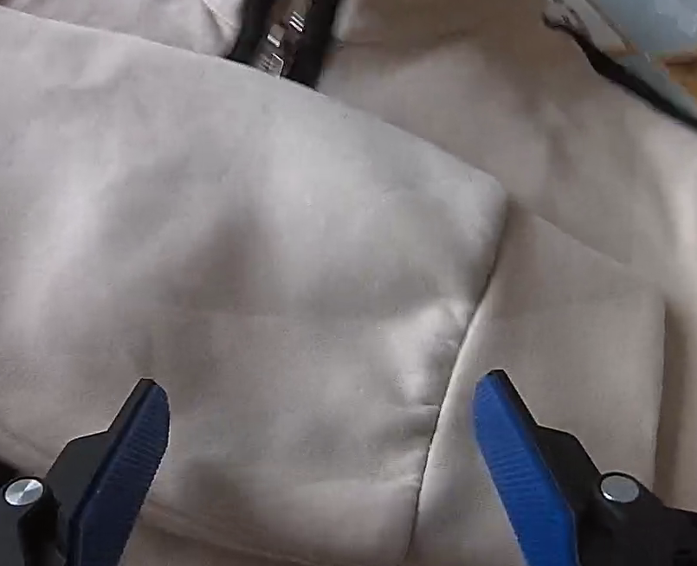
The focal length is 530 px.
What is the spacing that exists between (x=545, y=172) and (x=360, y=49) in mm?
85

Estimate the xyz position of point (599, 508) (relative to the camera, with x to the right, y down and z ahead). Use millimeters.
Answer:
(40, 36, 72)

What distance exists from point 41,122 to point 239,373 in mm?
130

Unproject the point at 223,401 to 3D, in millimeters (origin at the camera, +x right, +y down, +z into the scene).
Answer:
(-31, 30, 128)

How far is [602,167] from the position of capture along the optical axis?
19.2 cm

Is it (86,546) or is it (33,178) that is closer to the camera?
(86,546)

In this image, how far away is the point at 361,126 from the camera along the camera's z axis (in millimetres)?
163

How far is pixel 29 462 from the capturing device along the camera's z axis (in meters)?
0.12

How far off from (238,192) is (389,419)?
80 mm

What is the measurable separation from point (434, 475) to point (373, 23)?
159 millimetres

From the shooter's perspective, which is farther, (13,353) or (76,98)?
(76,98)

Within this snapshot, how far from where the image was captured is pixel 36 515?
0.07m

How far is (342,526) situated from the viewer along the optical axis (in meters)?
0.11

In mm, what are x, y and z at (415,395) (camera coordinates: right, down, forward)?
(17, 28, 132)

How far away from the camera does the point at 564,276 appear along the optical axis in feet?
0.49

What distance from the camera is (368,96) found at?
0.641 ft

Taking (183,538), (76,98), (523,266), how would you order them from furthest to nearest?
(76,98) > (523,266) > (183,538)

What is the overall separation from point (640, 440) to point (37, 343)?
0.554 feet

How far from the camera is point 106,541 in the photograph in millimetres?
72

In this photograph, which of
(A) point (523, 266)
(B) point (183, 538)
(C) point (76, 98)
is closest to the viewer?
(B) point (183, 538)

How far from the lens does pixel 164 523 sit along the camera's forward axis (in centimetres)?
11.8

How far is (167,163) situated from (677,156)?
21.0 centimetres
